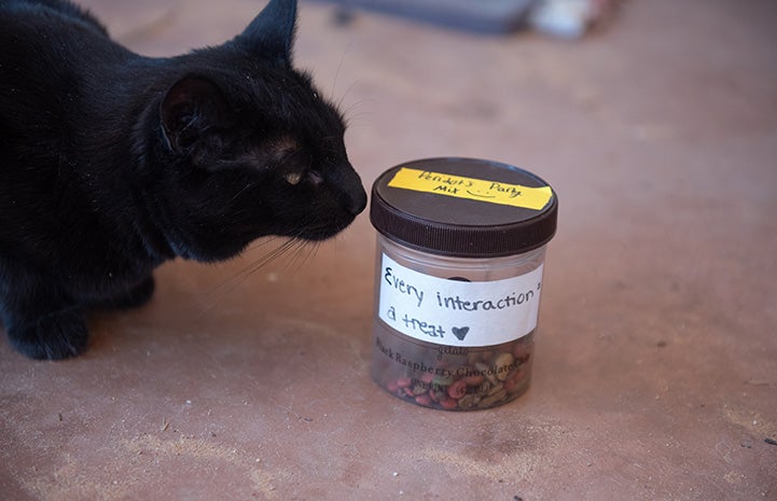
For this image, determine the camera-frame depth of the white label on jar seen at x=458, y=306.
63 cm.
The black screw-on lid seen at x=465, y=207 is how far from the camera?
Roughly 64 cm.
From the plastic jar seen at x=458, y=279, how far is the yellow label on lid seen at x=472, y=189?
~5 cm
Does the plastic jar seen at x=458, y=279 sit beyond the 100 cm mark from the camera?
No.
